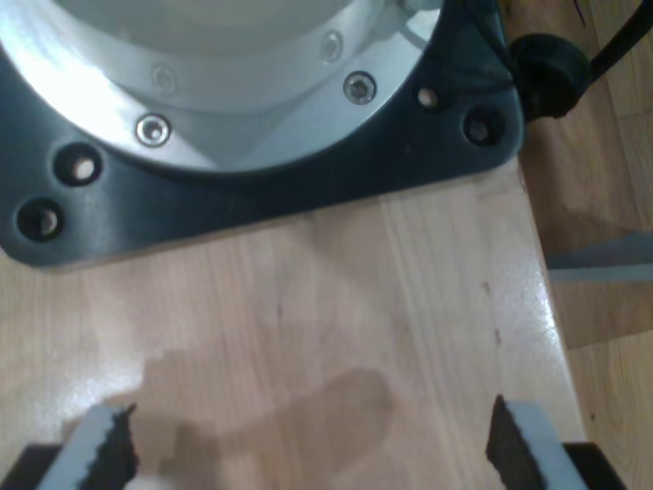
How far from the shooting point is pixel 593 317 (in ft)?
3.25

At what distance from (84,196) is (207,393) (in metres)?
0.06

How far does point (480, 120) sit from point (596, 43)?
988 mm

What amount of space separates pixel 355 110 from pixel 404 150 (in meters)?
0.03

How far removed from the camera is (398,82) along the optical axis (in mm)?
157

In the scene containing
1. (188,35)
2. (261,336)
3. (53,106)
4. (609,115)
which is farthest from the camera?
(609,115)

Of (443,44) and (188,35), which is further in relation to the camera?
(443,44)

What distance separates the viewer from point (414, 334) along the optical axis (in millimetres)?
177

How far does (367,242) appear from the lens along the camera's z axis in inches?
7.00

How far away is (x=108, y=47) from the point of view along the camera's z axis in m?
0.10

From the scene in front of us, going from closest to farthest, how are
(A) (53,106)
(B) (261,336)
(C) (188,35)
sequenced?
(C) (188,35) → (A) (53,106) → (B) (261,336)

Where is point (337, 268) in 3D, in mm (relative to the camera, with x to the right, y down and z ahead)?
(3, 5, 176)

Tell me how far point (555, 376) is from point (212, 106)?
12.3 cm

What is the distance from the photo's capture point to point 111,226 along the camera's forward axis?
16.7 cm

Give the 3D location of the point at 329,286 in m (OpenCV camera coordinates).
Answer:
(0.000, 0.010, 0.176)

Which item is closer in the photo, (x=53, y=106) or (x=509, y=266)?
(x=53, y=106)

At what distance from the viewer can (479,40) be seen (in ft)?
0.58

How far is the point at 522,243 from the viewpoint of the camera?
7.15 inches

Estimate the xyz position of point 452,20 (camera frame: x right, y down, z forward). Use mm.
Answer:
(32, -59, 161)

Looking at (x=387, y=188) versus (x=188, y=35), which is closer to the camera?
(x=188, y=35)

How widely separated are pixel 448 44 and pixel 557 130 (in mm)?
926

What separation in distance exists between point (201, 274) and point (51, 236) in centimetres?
4.0

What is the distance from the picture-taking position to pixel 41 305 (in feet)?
0.56
